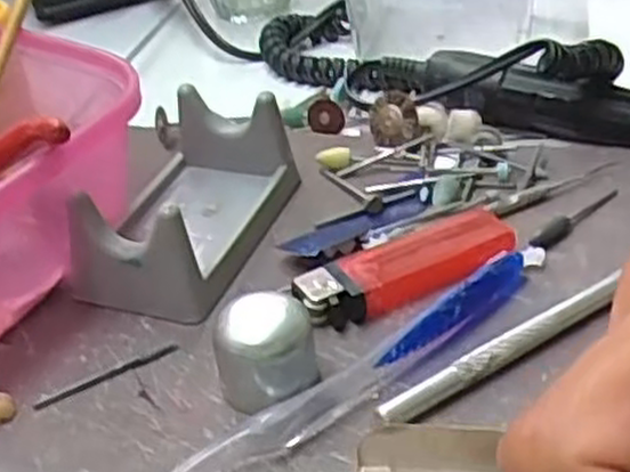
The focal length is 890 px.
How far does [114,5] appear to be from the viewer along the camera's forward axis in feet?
1.811

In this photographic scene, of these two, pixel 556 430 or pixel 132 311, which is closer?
pixel 556 430

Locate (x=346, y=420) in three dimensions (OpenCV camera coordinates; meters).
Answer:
(0.009, 0.054, 0.262)

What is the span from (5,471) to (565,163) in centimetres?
24.1

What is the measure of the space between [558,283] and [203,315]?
121mm

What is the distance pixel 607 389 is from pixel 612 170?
9.23 inches

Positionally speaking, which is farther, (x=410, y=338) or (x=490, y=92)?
(x=490, y=92)

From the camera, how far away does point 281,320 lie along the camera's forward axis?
0.854ft

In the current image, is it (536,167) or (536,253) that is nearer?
(536,253)

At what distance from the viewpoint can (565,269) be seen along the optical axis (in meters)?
0.311

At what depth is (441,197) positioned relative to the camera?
13.49 inches

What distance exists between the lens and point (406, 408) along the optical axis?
0.842 ft

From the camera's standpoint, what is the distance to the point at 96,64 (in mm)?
338

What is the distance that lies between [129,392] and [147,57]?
0.297 metres

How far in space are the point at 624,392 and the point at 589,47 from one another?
0.250 m

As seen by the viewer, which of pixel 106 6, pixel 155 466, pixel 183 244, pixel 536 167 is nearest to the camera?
pixel 155 466

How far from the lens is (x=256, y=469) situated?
0.824ft

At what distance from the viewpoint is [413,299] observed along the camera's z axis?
303 mm

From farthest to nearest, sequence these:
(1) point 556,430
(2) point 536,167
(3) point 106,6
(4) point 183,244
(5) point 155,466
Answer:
1. (3) point 106,6
2. (2) point 536,167
3. (4) point 183,244
4. (5) point 155,466
5. (1) point 556,430

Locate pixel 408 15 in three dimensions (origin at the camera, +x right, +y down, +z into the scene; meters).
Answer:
(0.051, -0.120, 0.487)

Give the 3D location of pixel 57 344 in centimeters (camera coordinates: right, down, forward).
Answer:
(-8.8, 3.7, 30.2)

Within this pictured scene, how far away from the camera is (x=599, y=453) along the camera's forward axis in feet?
0.438

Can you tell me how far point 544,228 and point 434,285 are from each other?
50 millimetres
